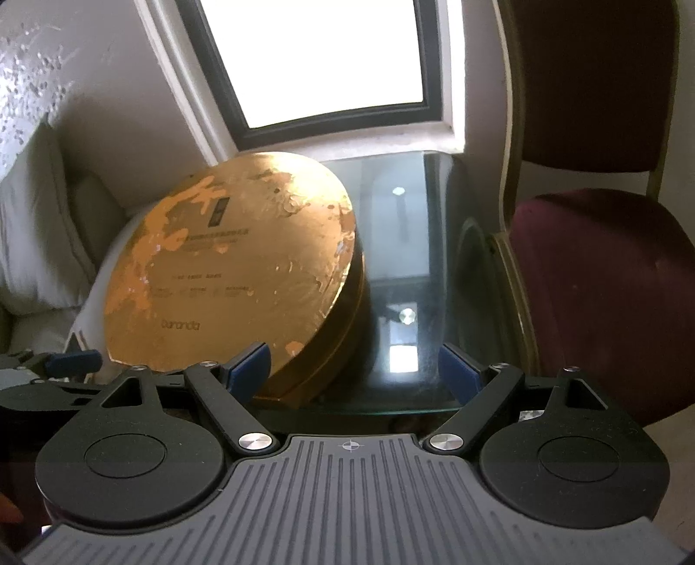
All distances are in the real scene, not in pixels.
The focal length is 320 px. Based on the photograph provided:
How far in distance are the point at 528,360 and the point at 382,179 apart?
401mm

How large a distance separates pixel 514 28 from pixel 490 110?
0.485 feet

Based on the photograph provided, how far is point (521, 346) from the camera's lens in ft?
1.263

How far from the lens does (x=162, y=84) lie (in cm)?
43.6

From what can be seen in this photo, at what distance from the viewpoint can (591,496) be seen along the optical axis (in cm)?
3.5

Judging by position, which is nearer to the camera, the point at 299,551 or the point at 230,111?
the point at 299,551

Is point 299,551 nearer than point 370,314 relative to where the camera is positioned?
Yes

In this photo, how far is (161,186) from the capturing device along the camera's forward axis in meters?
0.627

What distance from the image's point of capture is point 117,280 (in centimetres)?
35.3

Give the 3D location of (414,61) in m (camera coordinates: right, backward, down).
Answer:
(0.111, -0.509, -0.421)

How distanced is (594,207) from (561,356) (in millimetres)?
281

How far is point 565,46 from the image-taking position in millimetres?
280

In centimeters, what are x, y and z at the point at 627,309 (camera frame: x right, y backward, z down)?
(36.8, -32.6, 3.6)

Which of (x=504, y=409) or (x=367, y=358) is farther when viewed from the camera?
(x=367, y=358)

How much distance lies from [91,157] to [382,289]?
741 mm

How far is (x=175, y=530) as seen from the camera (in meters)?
0.033

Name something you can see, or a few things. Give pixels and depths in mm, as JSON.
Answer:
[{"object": "maroon chair", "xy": [608, 278], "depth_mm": 357}]

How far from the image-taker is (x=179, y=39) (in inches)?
16.78
